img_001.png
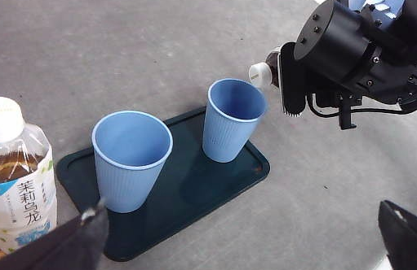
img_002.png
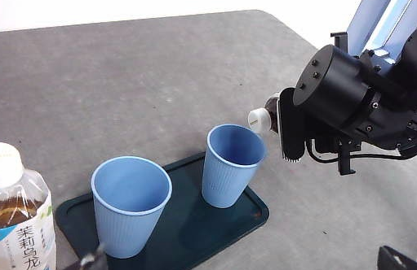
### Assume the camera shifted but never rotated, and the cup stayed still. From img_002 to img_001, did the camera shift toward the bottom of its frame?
Yes

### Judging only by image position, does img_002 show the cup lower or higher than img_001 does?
Lower

